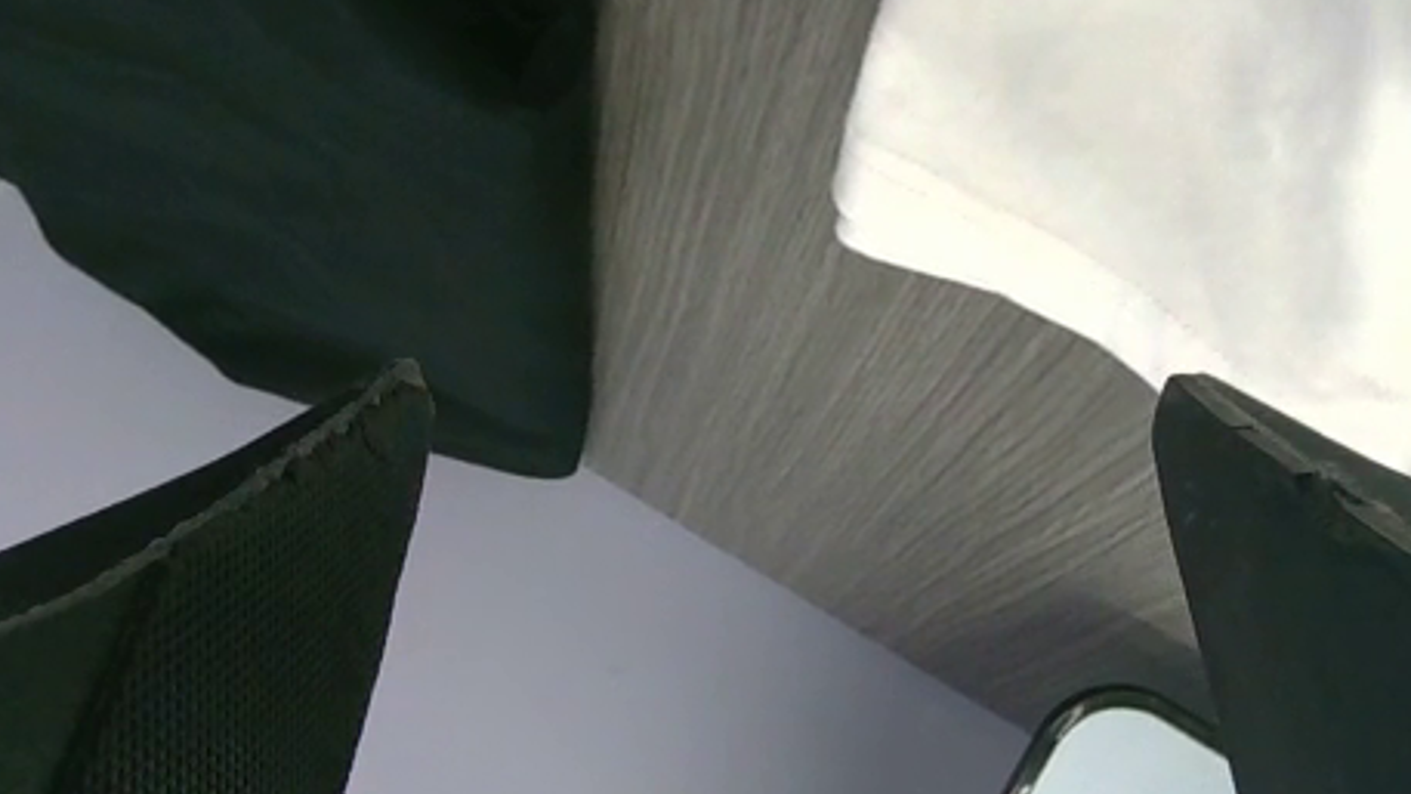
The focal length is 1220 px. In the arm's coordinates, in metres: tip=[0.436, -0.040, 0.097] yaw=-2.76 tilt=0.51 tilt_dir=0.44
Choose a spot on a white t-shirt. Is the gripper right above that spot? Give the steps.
White t-shirt: pixel (1344, 41)
Going straight down, the gripper lands at: (1048, 4)
Error right in the picture ≈ 0.043 m
Error up in the picture ≈ 0.012 m, ignoring height (the point only appears below the landing spot because of the viewpoint)
Picture right, in the arm's axes = (cos(yaw), sin(yaw)) = (cos(-2.76), sin(-2.76)) = (-0.928, -0.372)
Picture up, in the arm's axes = (-sin(yaw), cos(yaw)) = (0.372, -0.928)
Move = error right × picture right + error up × picture up = 0.043 × (-0.928, -0.372) + 0.012 × (0.372, -0.928) = (-0.035, -0.027) m
Target = tip + move = (0.436, -0.040) + (-0.035, -0.027) = (0.401, -0.067) m
Length of the move = √((-0.035)² + (-0.027)²) = 0.044 m
Lined up (within 0.02 m)? 0.044 ≥ 0.02, so no
